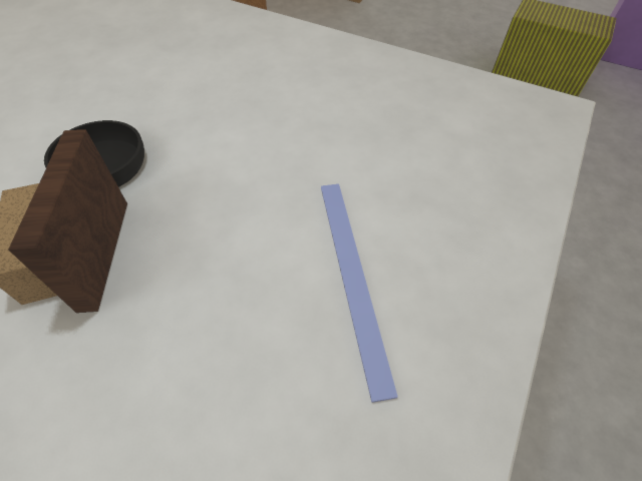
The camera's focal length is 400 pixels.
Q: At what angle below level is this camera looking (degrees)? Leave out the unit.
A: 53
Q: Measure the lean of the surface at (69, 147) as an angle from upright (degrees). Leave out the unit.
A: 90
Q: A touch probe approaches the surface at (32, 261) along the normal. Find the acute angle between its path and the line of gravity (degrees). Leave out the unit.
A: 90
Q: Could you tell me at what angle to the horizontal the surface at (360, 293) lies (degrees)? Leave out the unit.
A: 0
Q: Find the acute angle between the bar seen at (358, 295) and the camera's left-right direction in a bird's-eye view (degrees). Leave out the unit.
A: 80
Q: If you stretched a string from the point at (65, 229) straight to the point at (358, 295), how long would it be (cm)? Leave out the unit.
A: 21.3
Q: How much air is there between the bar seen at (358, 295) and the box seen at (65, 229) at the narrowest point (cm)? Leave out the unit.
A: 18.2
